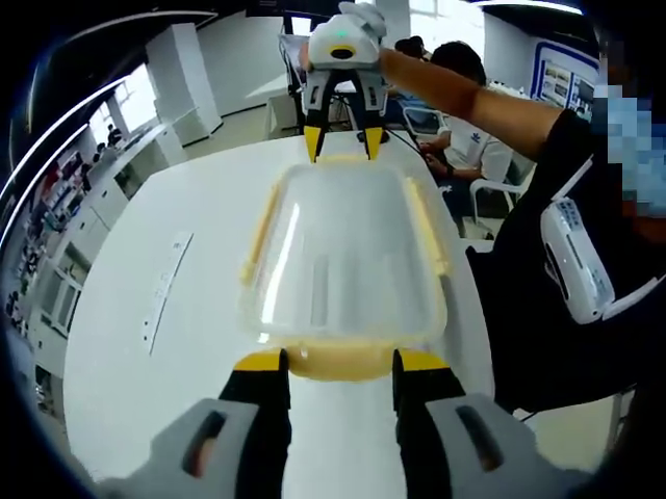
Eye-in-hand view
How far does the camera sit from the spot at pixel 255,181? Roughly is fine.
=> 53 centimetres
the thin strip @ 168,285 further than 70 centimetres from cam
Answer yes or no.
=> No
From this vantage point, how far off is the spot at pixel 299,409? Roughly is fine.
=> 22 centimetres
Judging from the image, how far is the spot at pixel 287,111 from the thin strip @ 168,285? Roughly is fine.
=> 281 centimetres
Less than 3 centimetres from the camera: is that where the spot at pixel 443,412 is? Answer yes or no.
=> No
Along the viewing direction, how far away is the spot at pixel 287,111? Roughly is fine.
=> 242 centimetres
